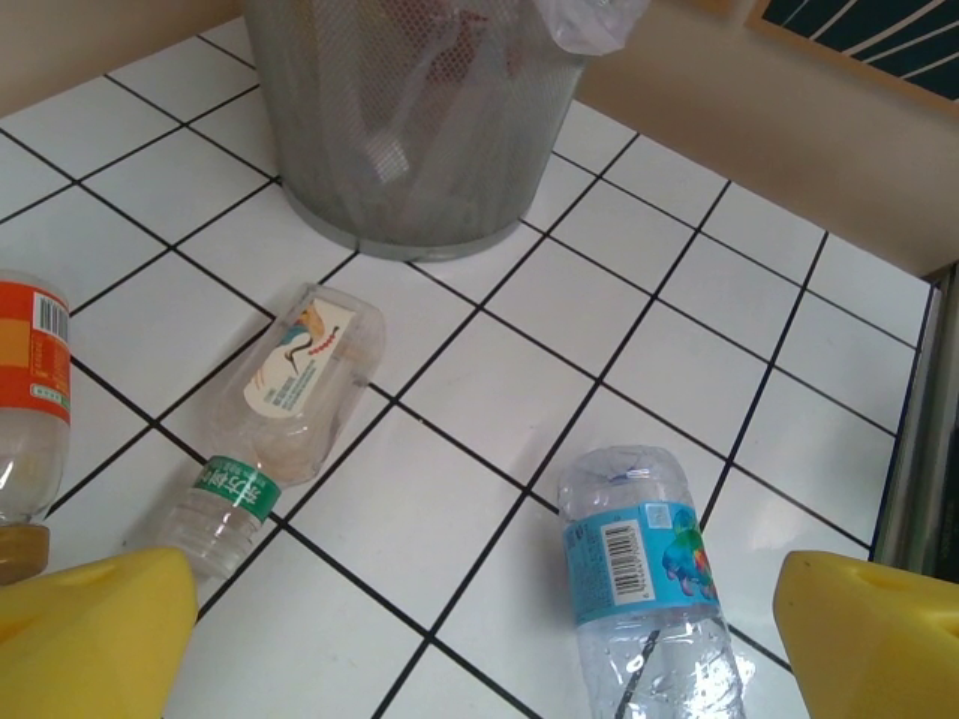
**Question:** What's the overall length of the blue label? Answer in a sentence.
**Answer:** My estimate is 6.5 centimeters.

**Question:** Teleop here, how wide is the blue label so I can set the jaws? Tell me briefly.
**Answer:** Something like 4.5 centimeters.

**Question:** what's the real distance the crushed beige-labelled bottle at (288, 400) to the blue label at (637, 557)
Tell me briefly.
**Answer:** Roughly 18.7 centimeters.

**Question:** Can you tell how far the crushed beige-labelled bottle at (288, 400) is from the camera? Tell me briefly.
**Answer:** Roughly 30.2 centimeters from the viewpoint.

